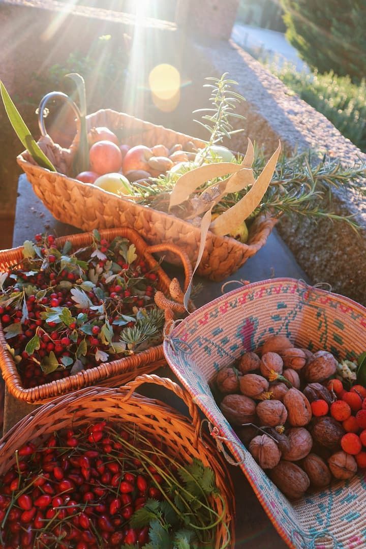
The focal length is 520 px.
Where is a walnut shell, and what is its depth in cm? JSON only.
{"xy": [290, 479], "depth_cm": 53.7}
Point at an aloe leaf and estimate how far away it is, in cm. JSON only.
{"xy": [83, 132], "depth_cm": 79.3}
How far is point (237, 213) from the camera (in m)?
0.64
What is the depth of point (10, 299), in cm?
62.5
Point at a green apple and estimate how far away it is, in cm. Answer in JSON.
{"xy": [115, 183], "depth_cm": 73.9}
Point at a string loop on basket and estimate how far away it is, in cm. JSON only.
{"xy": [220, 443], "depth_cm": 47.5}
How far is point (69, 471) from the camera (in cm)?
55.9
